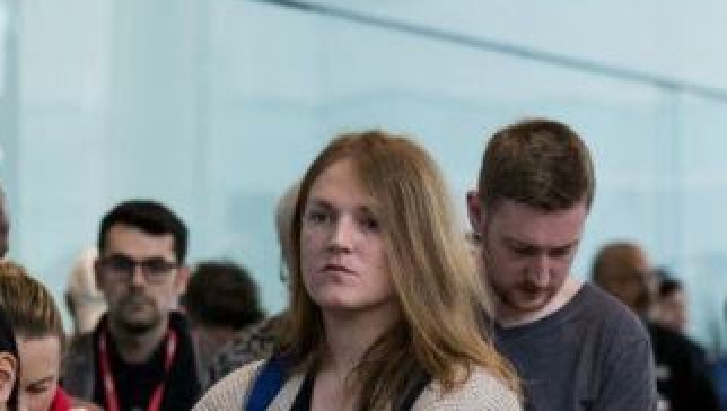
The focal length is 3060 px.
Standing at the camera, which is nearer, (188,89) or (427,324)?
(427,324)

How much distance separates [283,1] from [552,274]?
16.9ft

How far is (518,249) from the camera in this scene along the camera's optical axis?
5.24 meters

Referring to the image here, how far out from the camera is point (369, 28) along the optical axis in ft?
35.9

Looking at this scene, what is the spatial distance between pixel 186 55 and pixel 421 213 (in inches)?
219

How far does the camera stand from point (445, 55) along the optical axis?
11606 millimetres

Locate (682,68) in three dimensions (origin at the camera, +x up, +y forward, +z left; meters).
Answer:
(0.65, 14.43, -1.51)

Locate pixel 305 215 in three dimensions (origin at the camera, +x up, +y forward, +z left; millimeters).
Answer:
(-14, 4324, 81)

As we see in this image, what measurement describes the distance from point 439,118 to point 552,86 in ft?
4.22

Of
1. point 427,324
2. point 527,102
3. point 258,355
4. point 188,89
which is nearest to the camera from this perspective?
point 427,324

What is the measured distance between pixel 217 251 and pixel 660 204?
183 inches

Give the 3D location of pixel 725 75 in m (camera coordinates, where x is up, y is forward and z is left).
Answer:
(0.64, 15.13, -1.80)

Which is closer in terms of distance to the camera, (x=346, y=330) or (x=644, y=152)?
(x=346, y=330)

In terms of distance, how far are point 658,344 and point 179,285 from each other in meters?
3.60

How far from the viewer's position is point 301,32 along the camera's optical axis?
34.4 ft

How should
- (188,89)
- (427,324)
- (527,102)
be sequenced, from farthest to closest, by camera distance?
(527,102) → (188,89) → (427,324)

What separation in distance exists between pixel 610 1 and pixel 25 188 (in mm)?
4902

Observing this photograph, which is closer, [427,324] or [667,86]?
[427,324]

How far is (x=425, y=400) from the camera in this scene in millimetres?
4170

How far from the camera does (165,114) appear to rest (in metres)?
9.69

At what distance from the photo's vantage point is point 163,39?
9.61 m

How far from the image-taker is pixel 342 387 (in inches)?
170

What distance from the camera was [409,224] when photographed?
4.23 metres
